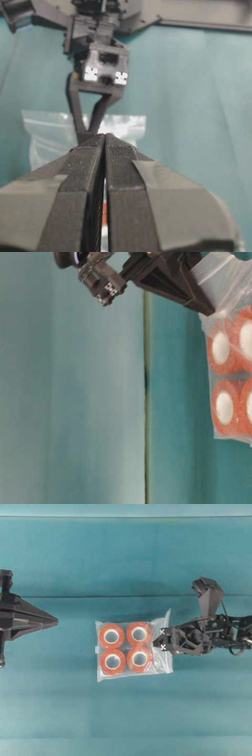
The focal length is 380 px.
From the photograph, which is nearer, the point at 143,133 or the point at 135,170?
the point at 135,170

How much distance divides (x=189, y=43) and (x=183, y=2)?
0.160 meters

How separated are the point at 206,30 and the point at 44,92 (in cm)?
33.4

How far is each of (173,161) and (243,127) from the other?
4.80 inches

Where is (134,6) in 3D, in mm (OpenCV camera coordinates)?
(15, -214, 682)

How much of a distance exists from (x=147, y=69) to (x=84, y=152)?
0.489 m

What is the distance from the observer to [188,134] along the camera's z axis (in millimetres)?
496

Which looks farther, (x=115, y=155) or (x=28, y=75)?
(x=28, y=75)

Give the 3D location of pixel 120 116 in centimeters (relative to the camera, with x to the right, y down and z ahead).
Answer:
(-0.7, -1.3, 50.6)

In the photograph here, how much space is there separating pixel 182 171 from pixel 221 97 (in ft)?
0.534

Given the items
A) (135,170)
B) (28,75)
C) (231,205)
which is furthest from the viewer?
(28,75)

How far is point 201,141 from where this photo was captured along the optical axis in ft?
1.605

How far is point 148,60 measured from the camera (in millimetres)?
611

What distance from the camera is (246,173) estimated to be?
0.458 metres

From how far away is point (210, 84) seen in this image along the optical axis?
580 mm

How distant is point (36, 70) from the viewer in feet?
1.855

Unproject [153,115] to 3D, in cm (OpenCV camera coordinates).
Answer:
(3.7, -1.5, 51.7)

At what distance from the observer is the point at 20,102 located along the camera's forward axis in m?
0.511

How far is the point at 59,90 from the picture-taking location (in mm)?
536

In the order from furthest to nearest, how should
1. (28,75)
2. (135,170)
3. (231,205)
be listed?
(28,75) > (231,205) > (135,170)

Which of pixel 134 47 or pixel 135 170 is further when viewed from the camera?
pixel 134 47

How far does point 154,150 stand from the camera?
1.541ft

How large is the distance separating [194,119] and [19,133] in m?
0.230
